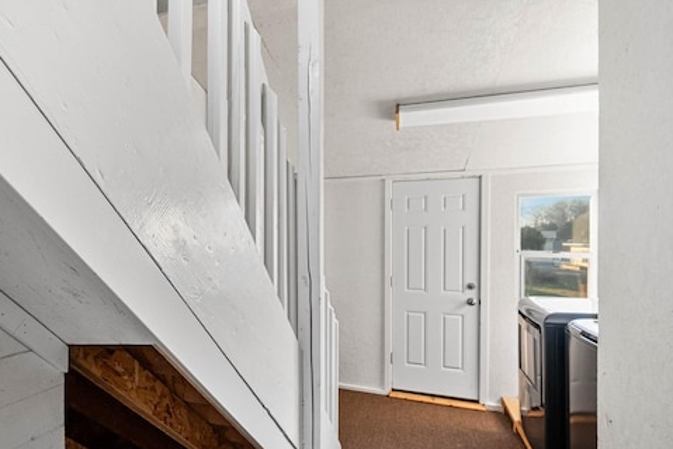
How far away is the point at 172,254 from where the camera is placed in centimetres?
53

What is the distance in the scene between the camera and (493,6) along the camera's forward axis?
1.63 meters

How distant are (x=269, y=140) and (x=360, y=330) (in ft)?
8.74

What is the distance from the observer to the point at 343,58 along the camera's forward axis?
6.40ft

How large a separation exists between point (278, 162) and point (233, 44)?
379mm

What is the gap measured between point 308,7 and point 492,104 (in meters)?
1.49

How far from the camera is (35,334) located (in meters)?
0.70

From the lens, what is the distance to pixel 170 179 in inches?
20.7

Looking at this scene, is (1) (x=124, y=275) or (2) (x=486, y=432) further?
(2) (x=486, y=432)

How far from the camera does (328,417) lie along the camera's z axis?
161 cm

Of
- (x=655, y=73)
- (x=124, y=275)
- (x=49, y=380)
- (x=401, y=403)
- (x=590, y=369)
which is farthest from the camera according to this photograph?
(x=401, y=403)

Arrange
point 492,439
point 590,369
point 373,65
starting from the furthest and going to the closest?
point 492,439, point 373,65, point 590,369

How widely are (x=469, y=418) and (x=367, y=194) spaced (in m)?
1.97

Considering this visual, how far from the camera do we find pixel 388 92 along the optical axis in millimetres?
2247

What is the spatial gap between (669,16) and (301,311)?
1152mm

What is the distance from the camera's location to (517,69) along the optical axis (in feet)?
6.75

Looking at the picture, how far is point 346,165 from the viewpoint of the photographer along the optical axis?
315 cm

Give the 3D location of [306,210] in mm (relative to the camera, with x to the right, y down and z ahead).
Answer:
(-105, -45, 1149)

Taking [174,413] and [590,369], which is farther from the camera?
[590,369]

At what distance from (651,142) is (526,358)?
5.85ft

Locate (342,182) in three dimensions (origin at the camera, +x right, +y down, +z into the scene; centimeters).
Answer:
(2, -39, 337)

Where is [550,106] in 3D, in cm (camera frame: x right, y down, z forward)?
(118, -66, 219)

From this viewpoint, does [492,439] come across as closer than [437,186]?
Yes
